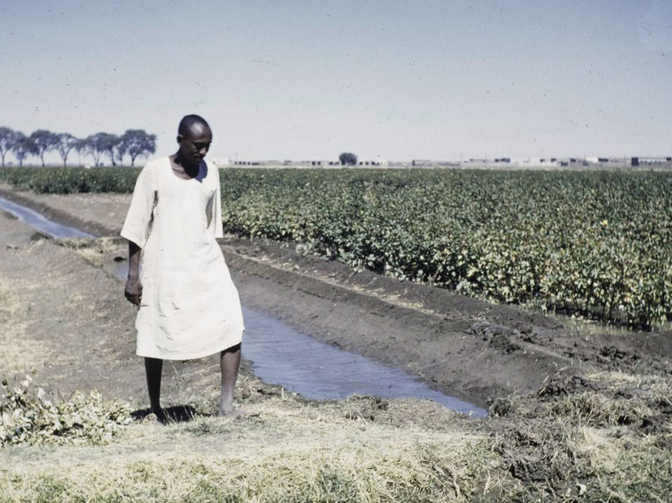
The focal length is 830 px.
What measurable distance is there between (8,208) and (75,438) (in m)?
47.0

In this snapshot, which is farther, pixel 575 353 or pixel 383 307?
pixel 383 307

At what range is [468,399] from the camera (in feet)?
27.6

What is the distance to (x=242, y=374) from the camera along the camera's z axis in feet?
26.8

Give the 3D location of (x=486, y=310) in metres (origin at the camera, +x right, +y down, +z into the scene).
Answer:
(2.01, 0.80, 11.23)

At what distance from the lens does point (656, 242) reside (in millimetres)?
13092

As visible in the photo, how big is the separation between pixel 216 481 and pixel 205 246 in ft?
5.69

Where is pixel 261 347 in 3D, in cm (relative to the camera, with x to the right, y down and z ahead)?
(-99, 129, 1104)

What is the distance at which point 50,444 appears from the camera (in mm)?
4525

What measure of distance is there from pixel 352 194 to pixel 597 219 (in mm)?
8858

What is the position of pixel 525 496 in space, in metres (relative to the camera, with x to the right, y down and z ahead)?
(0.94, 1.22, 4.18)

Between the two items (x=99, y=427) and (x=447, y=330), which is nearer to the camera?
(x=99, y=427)

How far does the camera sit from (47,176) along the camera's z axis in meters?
67.3

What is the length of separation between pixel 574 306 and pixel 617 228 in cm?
297

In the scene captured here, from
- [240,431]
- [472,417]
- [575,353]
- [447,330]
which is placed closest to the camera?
[240,431]

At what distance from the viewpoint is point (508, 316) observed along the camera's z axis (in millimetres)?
10907

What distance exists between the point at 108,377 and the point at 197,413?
2787 mm

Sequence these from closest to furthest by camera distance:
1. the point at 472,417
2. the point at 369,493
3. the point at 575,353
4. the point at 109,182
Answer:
the point at 369,493, the point at 472,417, the point at 575,353, the point at 109,182

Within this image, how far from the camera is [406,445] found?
14.6 ft

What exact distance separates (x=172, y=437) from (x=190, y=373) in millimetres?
3768

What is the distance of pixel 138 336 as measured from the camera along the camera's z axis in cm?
518

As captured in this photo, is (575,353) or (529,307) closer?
(575,353)

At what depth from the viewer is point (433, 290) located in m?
12.6
